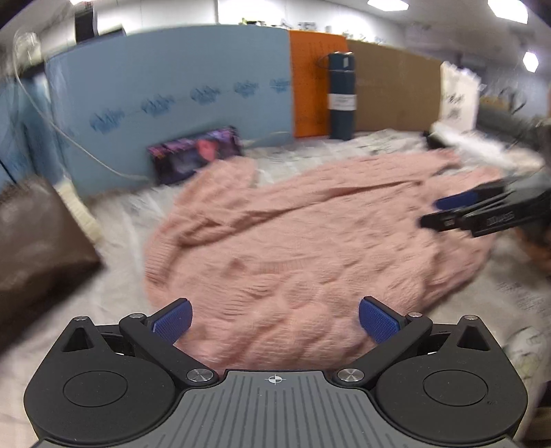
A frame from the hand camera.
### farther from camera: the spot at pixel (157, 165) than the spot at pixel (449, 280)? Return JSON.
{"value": true}

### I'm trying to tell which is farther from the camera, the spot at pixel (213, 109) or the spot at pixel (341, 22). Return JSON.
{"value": "spot at pixel (341, 22)"}

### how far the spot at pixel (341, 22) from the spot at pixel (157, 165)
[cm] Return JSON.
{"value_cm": 541.0}

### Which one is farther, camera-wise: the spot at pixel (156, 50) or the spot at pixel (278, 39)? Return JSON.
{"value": "spot at pixel (278, 39)"}

